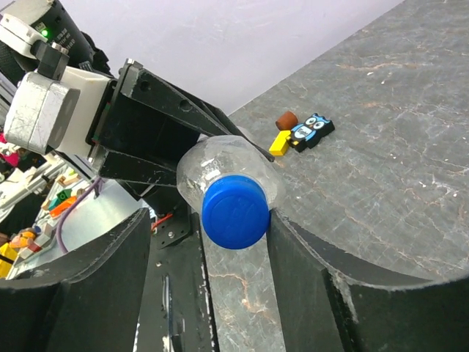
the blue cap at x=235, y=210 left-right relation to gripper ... right
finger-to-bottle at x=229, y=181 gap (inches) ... 0.8
